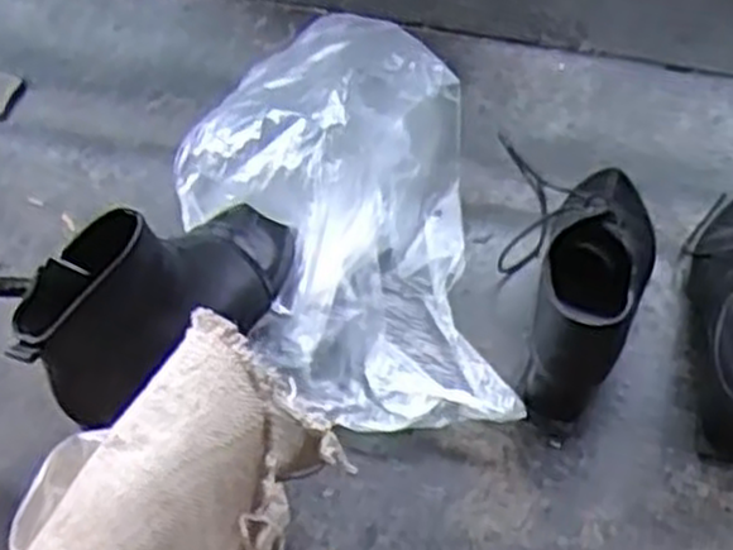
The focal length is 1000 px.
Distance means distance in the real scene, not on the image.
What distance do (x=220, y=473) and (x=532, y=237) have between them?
520mm

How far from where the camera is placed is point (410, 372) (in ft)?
2.295

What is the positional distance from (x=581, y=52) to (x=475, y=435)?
346mm

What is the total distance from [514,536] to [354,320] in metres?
0.185

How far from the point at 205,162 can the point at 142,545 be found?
1.661ft

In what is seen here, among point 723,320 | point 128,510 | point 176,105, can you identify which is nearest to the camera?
point 128,510

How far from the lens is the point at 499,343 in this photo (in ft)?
2.417

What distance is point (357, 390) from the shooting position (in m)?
0.706

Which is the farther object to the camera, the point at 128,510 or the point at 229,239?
the point at 229,239

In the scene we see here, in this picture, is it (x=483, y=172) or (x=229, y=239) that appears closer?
(x=229, y=239)

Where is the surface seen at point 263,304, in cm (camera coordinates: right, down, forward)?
(-7.5, 2.1, 72.2)

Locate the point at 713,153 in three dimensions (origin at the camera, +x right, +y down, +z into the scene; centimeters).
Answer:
(27.8, -9.7, 80.2)

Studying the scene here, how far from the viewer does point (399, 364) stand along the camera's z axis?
27.67 inches

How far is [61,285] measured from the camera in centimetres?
60.7

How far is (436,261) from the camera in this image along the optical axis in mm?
737

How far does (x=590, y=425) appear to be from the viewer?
2.311ft

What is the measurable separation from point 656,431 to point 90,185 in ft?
1.534

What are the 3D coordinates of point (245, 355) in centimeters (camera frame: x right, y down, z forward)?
(-3.6, 2.4, 29.7)

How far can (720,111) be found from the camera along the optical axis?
815 mm

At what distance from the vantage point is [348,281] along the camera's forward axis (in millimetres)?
714

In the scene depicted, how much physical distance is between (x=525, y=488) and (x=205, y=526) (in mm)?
440

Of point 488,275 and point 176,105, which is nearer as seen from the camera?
point 488,275

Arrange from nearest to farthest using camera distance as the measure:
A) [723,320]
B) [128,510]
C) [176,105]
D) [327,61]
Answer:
[128,510]
[723,320]
[327,61]
[176,105]
